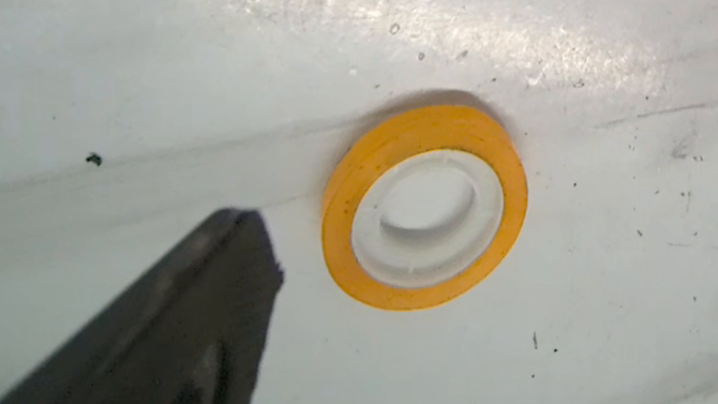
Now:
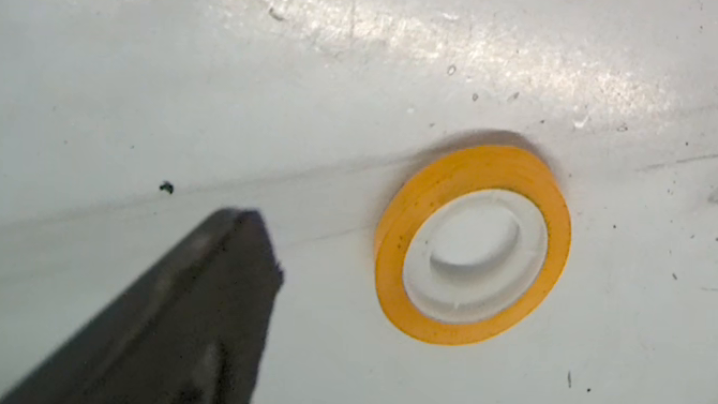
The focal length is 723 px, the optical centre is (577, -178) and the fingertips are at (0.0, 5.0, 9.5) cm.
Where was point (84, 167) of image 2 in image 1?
[2, 141]
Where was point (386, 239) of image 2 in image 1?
[332, 205]
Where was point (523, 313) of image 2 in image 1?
[481, 275]
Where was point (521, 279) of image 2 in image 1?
[477, 241]
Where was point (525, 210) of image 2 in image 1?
[479, 171]
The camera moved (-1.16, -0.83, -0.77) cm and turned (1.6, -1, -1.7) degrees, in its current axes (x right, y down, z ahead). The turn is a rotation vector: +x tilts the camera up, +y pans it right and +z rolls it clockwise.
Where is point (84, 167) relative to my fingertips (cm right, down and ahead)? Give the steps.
Match in image 1: (2, 141)
Lens distortion: small
Corrected for the turn = (2, 141) rotated by (-1.6, 1, 1.7) degrees = (6, 144)
Parallax in x = 6 − 84 = -78 px
Pixels from centre = 6 − 577 = -571 px
Depth = (focal length × move right − pixels from centre × move ahead) / parallax = (723 × (-1.16) − (-571) × (-0.77)) / (-78) = (-838.68 − 439.67) / (-78) = -1278.35 / (-78) = 16.4 cm
Right of the camera ≈ -11.3 cm
Down from the camera ≈ 7.4 cm
From the fingertips = (right, down, depth) − fingertips = (-11.3, 7.4, 16.4) − (0.0, 5.0, 9.5) = (-11.3, 2.4, 6.9) cm
Would closing now pinch that exact spot? no
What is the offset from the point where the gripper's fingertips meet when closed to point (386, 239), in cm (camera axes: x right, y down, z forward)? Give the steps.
Match in image 1: (332, 205)
Lens distortion: small
Corrected for the turn = (332, 205) rotated by (-1.6, 1, 1.7) degrees = (331, 221)
Parallax in x = 331 − 386 = -55 px
Pixels from centre = 331 − 577 = -246 px
Depth = (focal length × move right − pixels from centre × move ahead) / parallax = (723 × (-1.16) − (-246) × (-0.77)) / (-55) = (-838.68 − 189.42) / (-55) = -1028.1 / (-55) = 18.7 cm
Right of the camera ≈ -5.0 cm
Down from the camera ≈ 10.1 cm
From the fingertips = (right, down, depth) − fingertips = (-5.0, 10.1, 18.7) − (0.0, 5.0, 9.5) = (-5.0, 5.1, 9.2) cm
Would closing now pinch that exact spot? no
